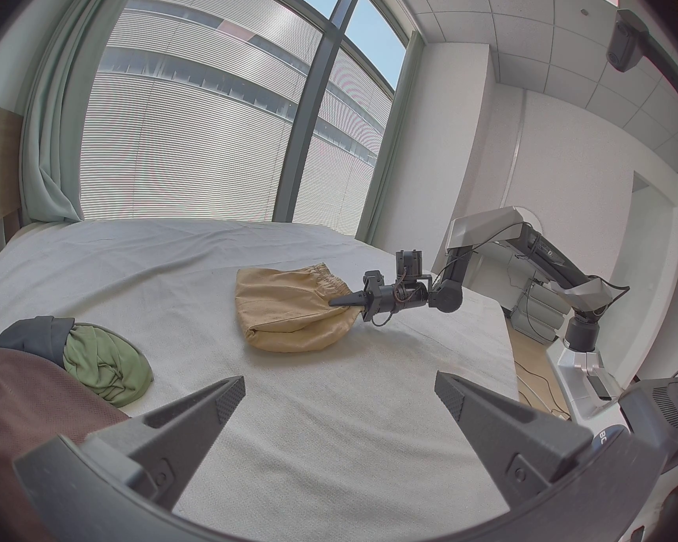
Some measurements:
Prompt: Compare point (268, 432) with point (373, 255): which one is closer to the camera?
Response: Point (268, 432).

Prompt: Compare point (199, 203) with point (350, 456): which one is closer to the camera?
Response: Point (350, 456).

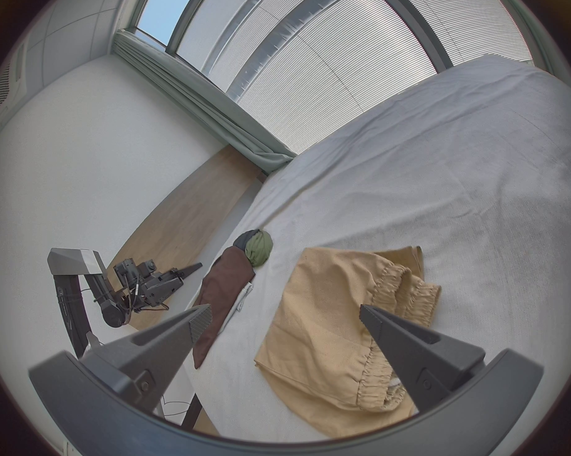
Prompt: Compare point (214, 354) with point (339, 122): which one is closer to the camera?
Response: Point (214, 354).

Prompt: Compare point (165, 223) with point (319, 301): which one is closer to the camera?
Response: Point (319, 301).

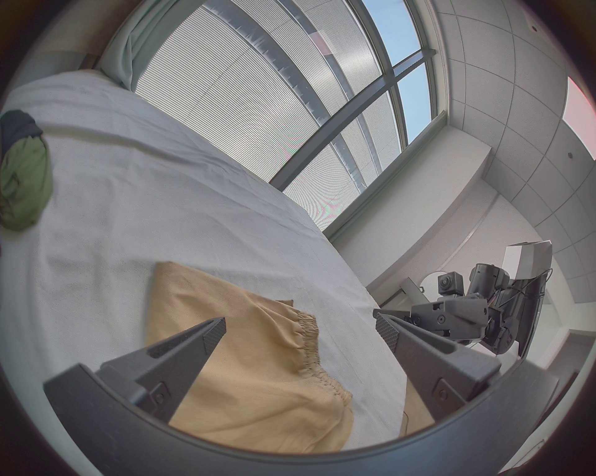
Prompt: Compare point (433, 285) with point (294, 117): which one is closer to the camera?
Response: Point (294, 117).

Prompt: Compare point (294, 213) with point (375, 169): which one is closer to the camera?
Response: Point (294, 213).

